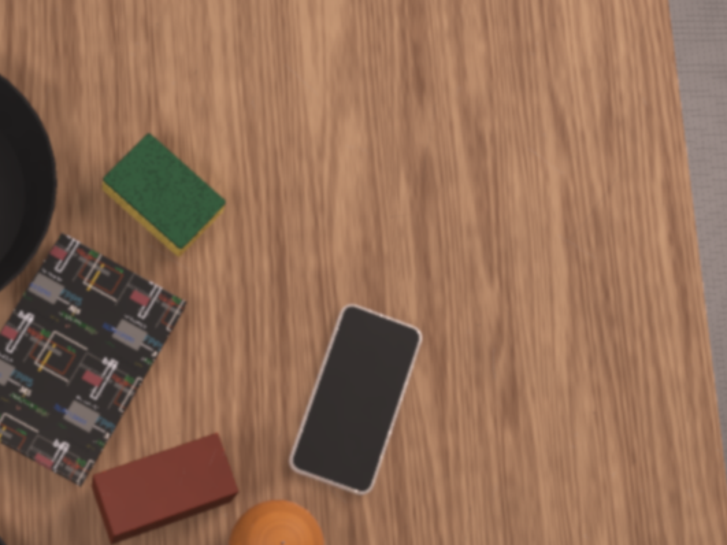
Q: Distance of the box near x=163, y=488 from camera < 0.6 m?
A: No.
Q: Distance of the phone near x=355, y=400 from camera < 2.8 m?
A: Yes.
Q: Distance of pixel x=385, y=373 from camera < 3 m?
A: Yes.
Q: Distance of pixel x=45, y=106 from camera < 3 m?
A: Yes.
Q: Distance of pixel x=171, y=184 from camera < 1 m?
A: No.
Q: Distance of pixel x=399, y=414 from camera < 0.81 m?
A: No.
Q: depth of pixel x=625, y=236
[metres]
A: 1.56 m.
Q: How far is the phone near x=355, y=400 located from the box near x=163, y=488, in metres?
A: 0.20 m.
